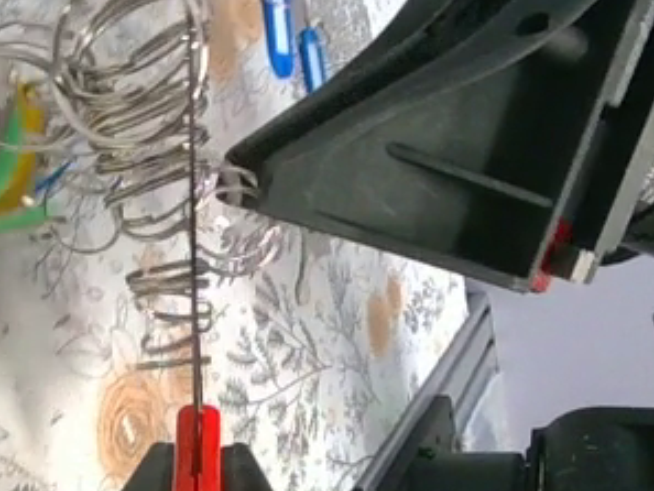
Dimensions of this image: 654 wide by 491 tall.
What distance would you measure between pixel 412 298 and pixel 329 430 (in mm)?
178

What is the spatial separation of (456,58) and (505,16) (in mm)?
18

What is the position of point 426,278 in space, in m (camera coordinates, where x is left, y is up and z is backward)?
(-0.068, -0.024, -0.619)

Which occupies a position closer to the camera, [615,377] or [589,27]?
[589,27]

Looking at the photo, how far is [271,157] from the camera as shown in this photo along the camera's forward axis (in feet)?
0.657

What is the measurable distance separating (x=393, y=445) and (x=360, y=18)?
25.7 cm

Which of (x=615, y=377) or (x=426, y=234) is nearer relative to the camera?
(x=426, y=234)

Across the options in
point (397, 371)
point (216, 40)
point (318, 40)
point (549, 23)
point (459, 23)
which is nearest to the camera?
point (549, 23)

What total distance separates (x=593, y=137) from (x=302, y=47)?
23.3 centimetres

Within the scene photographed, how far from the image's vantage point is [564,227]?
24.0cm

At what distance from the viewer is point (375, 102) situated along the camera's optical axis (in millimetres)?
209

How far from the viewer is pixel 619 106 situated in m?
0.238

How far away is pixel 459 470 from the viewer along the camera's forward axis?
0.498 meters

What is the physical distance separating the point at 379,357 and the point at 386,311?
0.034m

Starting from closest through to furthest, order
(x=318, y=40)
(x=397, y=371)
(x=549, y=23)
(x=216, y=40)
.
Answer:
1. (x=549, y=23)
2. (x=216, y=40)
3. (x=318, y=40)
4. (x=397, y=371)

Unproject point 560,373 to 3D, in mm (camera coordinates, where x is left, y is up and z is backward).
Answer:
(-210, -117, -801)

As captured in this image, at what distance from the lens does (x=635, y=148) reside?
23.5cm

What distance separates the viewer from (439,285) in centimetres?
65.0

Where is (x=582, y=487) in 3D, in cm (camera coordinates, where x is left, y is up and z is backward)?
(-13.1, -12.5, -45.0)

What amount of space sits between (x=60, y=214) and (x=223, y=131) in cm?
11.9

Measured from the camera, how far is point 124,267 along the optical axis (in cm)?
27.6

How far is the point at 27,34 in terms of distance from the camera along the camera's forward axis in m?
0.245

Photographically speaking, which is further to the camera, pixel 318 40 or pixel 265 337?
pixel 318 40
